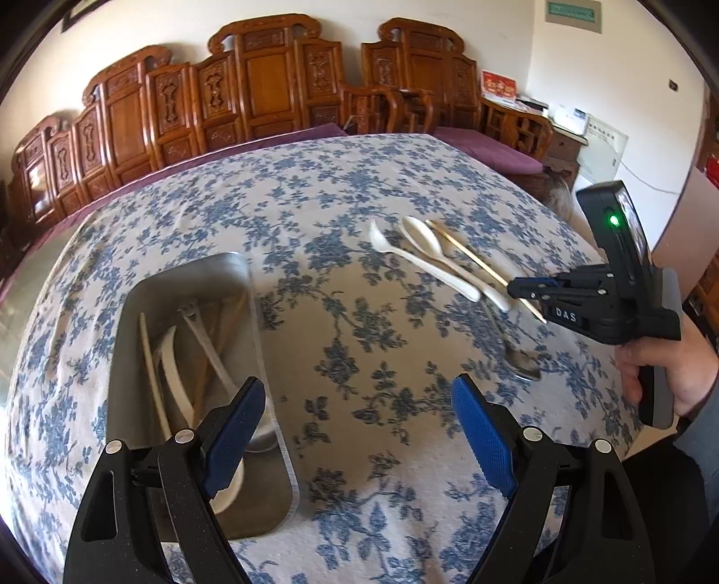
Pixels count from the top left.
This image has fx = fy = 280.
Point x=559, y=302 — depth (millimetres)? 172mm.
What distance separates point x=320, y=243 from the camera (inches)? 12in.
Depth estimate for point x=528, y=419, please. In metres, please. 0.17m.
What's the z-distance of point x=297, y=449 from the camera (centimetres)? 16cm.
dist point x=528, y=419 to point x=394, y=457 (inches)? 4in.
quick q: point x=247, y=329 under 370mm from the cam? Yes.
